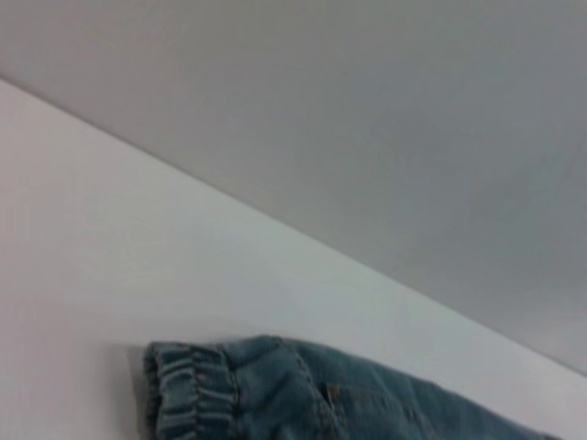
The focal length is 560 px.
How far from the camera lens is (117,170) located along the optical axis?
0.342 meters

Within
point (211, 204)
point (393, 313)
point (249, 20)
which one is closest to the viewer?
point (249, 20)

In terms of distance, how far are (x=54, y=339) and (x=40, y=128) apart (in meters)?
0.127

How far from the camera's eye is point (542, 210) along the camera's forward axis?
518mm

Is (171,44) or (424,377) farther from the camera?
(424,377)

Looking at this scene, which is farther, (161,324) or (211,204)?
(211,204)

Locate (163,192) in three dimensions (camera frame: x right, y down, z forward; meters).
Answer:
(-0.080, -0.020, 0.360)

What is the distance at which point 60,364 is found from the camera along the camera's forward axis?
0.827 feet

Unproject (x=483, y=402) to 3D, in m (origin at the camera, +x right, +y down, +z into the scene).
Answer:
(0.175, 0.161, 0.504)

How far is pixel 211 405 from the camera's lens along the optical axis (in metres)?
0.265

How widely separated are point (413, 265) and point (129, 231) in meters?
0.314

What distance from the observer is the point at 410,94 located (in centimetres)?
38.5

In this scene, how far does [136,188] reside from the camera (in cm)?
34.5

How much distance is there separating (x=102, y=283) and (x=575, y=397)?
628 mm

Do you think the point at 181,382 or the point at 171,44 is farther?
the point at 171,44

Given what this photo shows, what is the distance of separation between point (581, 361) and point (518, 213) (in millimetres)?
360

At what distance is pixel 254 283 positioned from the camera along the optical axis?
37.6 cm

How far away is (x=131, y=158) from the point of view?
1.170 ft

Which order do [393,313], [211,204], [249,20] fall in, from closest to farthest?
[249,20] < [211,204] < [393,313]

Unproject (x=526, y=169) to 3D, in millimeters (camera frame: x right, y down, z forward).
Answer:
(197, -45, 467)

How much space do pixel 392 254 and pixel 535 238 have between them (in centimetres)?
14.6

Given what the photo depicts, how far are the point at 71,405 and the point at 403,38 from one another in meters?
0.276

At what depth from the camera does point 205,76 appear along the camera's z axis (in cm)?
35.0
